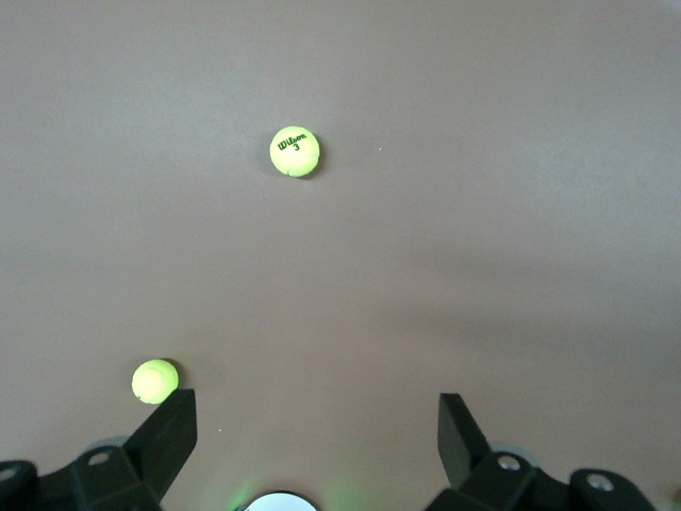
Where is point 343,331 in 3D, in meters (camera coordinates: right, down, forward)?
(-0.001, 0.115, 0.665)

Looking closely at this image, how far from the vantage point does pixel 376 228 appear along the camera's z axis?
2.082 ft

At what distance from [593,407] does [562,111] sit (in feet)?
1.555

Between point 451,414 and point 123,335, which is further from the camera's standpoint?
point 123,335

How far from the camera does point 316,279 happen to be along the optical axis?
65.1cm

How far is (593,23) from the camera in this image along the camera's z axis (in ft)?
1.885

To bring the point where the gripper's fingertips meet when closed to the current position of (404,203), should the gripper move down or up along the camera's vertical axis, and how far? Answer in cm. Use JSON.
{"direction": "up", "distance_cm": 14.8}

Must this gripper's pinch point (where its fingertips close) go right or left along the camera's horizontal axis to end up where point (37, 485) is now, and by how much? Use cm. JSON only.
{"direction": "left", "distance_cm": 6.5}

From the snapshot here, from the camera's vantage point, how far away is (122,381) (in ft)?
2.276

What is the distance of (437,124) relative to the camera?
60.5 cm

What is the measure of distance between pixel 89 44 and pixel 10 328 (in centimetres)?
47.6

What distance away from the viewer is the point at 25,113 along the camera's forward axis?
2.037 feet

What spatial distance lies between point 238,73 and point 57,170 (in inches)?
12.66

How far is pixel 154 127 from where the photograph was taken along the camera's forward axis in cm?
61.8

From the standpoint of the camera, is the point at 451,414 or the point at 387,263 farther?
the point at 387,263

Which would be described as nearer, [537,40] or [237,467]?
[537,40]

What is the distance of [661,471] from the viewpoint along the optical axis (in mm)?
688

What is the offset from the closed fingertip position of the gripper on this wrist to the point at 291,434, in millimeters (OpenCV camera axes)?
(-80, 235, 536)

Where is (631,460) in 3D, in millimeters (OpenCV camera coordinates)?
(483, 336, 687)

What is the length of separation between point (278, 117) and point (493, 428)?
606 millimetres

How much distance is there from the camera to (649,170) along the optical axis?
1.990ft

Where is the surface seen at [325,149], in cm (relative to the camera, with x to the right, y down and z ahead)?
(-2.8, -16.5, 61.6)

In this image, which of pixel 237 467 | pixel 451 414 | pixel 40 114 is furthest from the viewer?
pixel 237 467

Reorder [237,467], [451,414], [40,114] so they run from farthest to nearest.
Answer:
[237,467] → [40,114] → [451,414]

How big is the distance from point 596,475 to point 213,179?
61.8 centimetres

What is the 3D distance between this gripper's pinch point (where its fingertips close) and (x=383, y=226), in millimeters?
488
